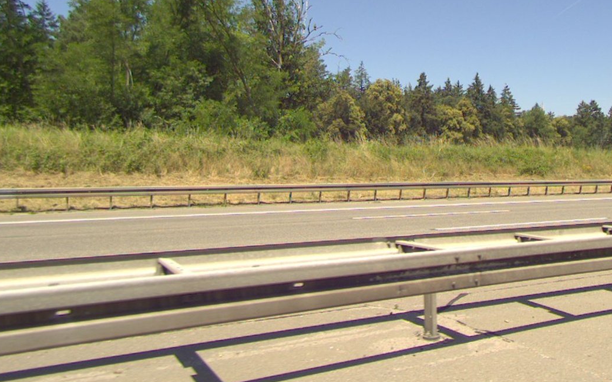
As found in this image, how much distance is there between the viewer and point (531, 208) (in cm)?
1737

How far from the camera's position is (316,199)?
2338 cm

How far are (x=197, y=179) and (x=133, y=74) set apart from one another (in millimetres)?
18786

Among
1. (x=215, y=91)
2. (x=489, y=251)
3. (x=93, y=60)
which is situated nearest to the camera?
(x=489, y=251)

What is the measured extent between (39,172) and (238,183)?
7149 mm

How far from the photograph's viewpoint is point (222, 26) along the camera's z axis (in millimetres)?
39443

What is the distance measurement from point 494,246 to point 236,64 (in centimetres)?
3776

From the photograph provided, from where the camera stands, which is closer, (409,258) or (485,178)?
(409,258)

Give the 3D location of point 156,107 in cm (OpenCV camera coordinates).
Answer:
(-1007, -552, 4028)

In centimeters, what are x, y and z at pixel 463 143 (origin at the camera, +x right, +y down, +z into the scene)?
(983, -282, 3512)

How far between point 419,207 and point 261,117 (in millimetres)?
22747

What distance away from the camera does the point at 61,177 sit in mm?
22346

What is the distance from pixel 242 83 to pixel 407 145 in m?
19.3

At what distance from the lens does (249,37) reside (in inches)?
1626

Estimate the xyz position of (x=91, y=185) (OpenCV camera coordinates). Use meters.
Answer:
(-7.19, -0.22, 20.42)

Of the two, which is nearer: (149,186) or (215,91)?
(149,186)

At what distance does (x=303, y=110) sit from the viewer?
42070 millimetres

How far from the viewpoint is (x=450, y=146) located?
3272cm

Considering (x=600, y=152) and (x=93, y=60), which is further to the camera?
(x=600, y=152)

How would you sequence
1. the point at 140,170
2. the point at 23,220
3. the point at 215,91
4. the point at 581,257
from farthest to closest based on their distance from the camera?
1. the point at 215,91
2. the point at 140,170
3. the point at 23,220
4. the point at 581,257

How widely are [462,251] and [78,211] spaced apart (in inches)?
638

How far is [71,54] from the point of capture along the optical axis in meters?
34.6

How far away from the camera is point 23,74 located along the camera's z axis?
3378 centimetres
